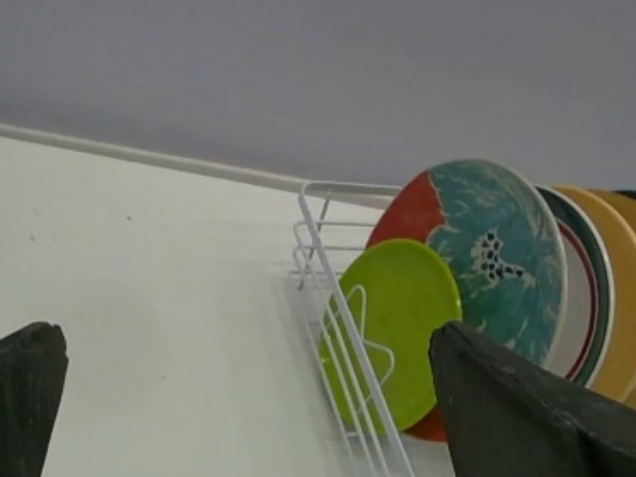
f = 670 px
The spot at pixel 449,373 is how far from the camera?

Around 0.139 metres.

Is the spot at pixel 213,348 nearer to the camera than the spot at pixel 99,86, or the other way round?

The spot at pixel 213,348.

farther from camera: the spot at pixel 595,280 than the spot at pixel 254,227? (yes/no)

No.

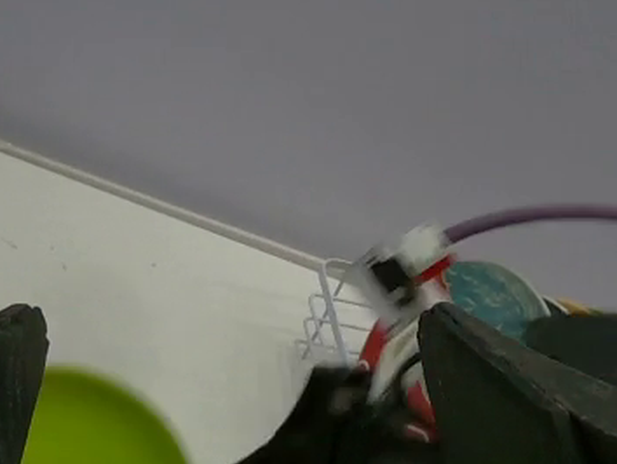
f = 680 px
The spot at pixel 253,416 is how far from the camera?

Around 0.587 metres.

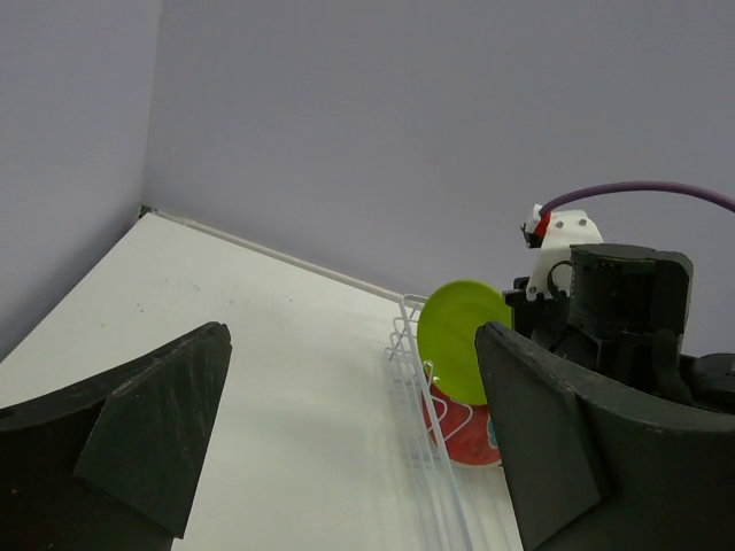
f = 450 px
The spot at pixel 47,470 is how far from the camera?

Around 0.068 metres.

